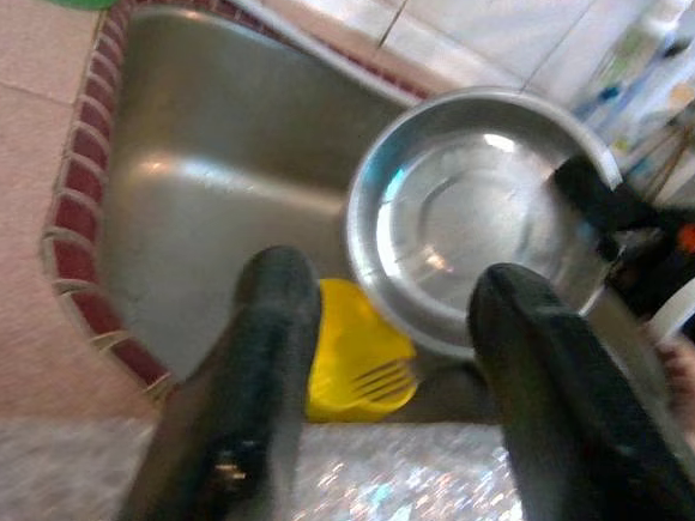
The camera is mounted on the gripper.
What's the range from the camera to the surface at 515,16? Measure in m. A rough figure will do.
Estimated at 0.49 m.

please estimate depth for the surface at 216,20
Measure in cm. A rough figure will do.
Its depth is about 35 cm.

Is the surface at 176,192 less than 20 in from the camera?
Yes

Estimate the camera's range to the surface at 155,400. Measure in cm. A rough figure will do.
About 13 cm.

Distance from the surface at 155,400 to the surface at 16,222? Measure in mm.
About 74 mm.

